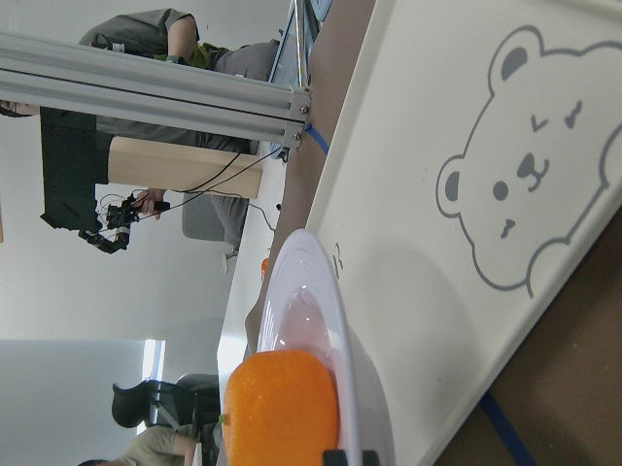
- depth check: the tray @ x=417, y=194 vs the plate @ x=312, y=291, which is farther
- The tray
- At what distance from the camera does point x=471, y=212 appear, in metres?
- 0.240 m
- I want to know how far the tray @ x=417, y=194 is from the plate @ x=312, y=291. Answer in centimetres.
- 10.6 cm
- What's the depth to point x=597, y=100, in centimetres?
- 17.6 cm
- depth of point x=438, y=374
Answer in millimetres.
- 254 mm
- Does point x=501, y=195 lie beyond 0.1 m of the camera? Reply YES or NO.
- YES
